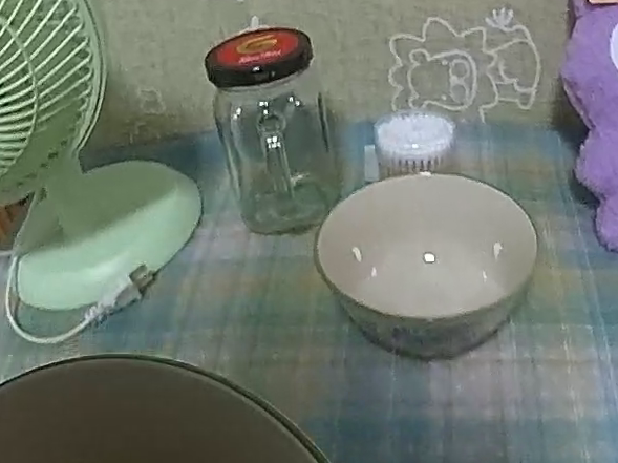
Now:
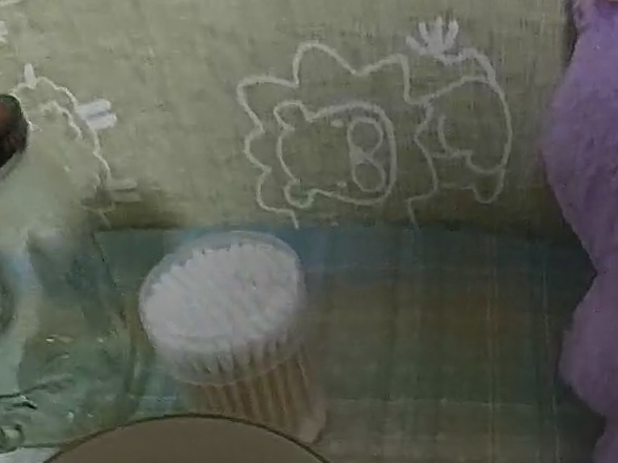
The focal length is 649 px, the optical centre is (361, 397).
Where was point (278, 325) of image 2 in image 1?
[446, 148]
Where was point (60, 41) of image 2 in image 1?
[281, 4]
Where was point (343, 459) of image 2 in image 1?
hidden
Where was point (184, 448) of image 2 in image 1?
[420, 186]
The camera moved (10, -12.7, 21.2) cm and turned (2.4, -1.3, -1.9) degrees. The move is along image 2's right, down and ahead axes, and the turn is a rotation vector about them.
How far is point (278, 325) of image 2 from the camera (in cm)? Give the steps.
Same point in image 1: (446, 148)
Lens distortion: too large to triangulate
Depth by eye ~ 20.3 cm
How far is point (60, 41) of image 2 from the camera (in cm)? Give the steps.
Same point in image 1: (281, 4)
Lens distortion: too large to triangulate
Depth by eye ~ 25.0 cm
